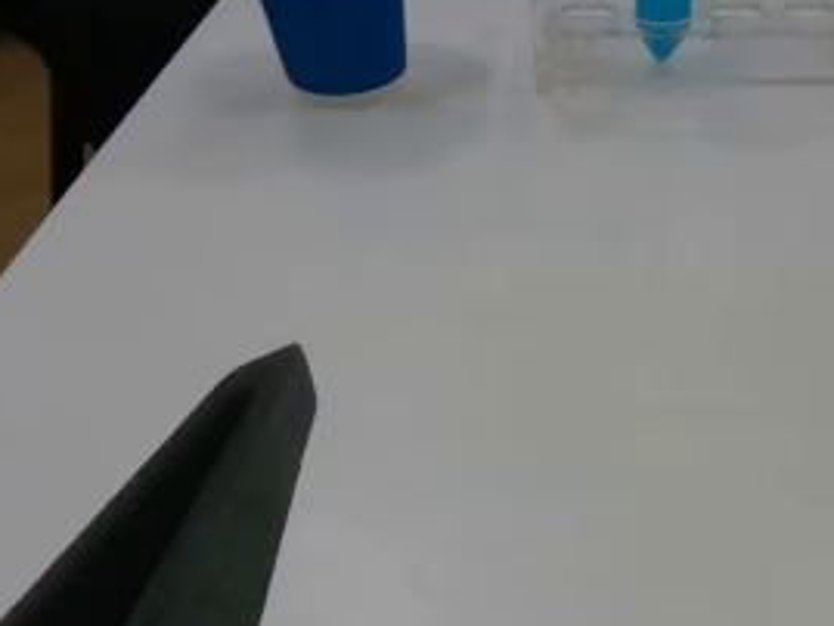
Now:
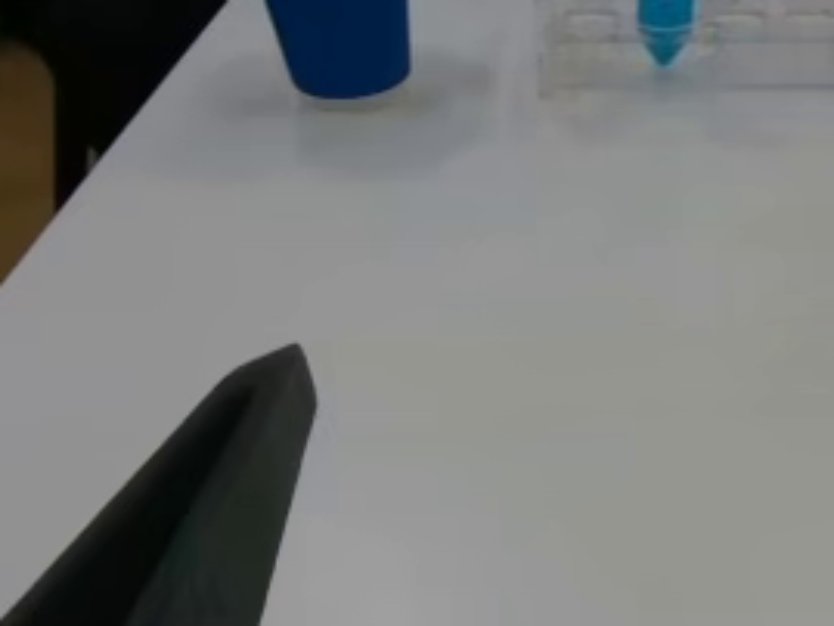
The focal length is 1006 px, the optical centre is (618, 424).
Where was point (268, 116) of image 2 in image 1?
[263, 112]
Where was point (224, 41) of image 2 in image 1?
[219, 37]
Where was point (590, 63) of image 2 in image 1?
[588, 58]
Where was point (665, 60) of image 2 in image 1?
[662, 55]
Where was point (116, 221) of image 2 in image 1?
[110, 218]
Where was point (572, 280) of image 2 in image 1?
[569, 277]
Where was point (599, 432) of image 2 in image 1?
[598, 431]
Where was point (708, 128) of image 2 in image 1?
[707, 123]
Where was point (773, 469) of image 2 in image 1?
[773, 468]
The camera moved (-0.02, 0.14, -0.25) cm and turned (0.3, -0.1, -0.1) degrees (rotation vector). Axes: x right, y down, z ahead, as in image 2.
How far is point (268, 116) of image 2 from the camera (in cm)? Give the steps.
Match in image 1: (263, 112)
Lens distortion: small
Without the rotation = (263, 112) rotated by (-0.3, 0.1, 0.1) degrees = (266, 117)
Parallax in x = 266 − 268 = -2 px, too small to triangulate
Depth ≈ 48.4 cm
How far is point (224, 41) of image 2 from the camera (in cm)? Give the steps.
Match in image 1: (219, 37)
Lens distortion: small
Without the rotation = (219, 37) rotated by (-0.3, 0.1, 0.1) degrees = (222, 43)
Parallax in x = 222 − 224 = -2 px, too small to triangulate
Depth ≈ 54.7 cm
